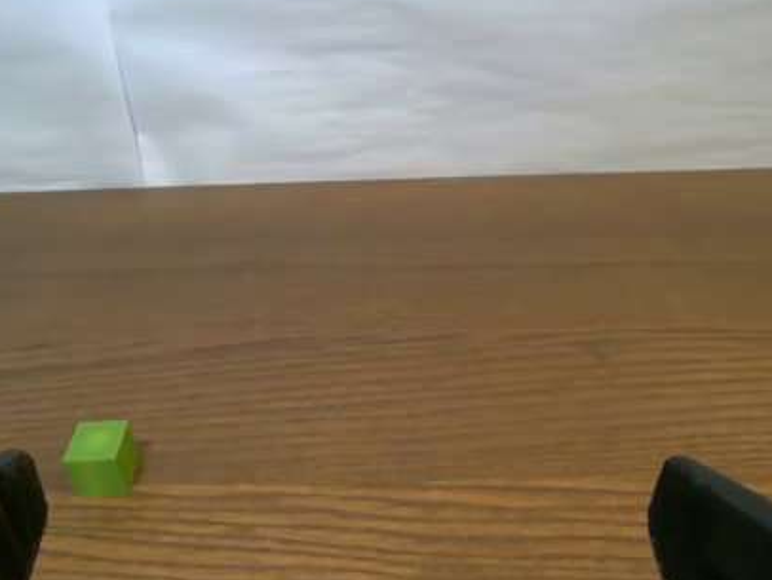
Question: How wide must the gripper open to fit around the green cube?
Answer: About 37 millimetres.

